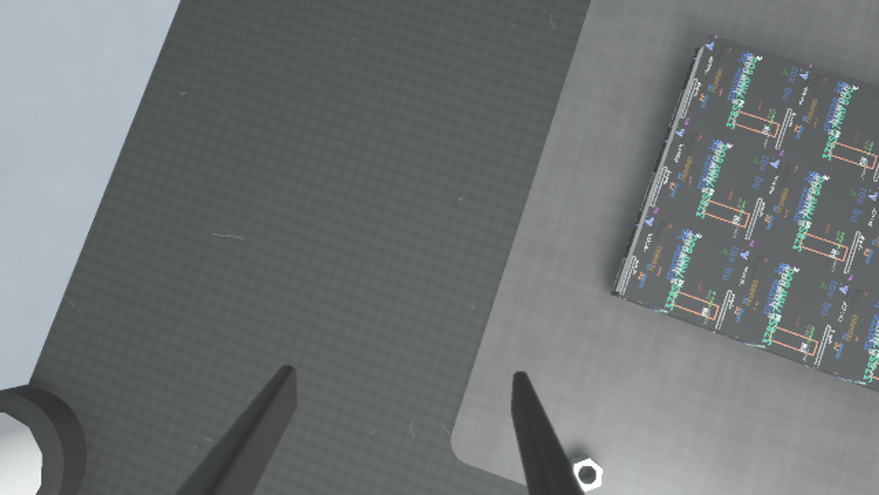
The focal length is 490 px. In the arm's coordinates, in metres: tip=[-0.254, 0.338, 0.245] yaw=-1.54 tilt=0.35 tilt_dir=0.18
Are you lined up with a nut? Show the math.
Nut: pixel (595, 476)
Where the gripper would land: (439, 335)
Gap right in the picture ≈ 0.093 m
Gap up in the picture ≈ -0.078 m
Picture right, in the arm's axes = (cos(yaw), sin(yaw)) = (cos(-1.54), sin(-1.54)) = (0.031, -1.000)
Picture up, in the arm's axes = (-sin(yaw), cos(yaw)) = (1.000, 0.031)
Move = gap right × picture right + gap up × picture up = 0.093 × (0.031, -1.000) + (-0.078) × (1.000, 0.031) = (-0.075, -0.095) m
Target = tip + move = (-0.254, 0.338) + (-0.075, -0.095) = (-0.329, 0.243) m
Distance to move = √((-0.075)² + (-0.095)²) = 0.121 m
Lined up (within 0.02 m)? 0.121 ≥ 0.02, so no
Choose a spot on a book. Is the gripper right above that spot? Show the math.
Book: pixel (767, 212)
Where the gripper would land: (439, 335)
Gap right in the picture ≈ 0.187 m
Gap up in the picture ≈ 0.075 m
Picture right, in the arm's axes = (cos(yaw), sin(yaw)) = (cos(-1.54), sin(-1.54)) = (0.031, -1.000)
Picture up, in the arm's axes = (-sin(yaw), cos(yaw)) = (1.000, 0.031)
Move = gap right × picture right + gap up × picture up = 0.187 × (0.031, -1.000) + 0.075 × (1.000, 0.031) = (0.081, -0.185) m
Target = tip + move = (-0.254, 0.338) + (0.081, -0.185) = (-0.173, 0.153) m
Distance to move = √(0.081² + (-0.185)²) = 0.202 m
Lined up (within 0.02 m)? 0.202 ≥ 0.02, so no
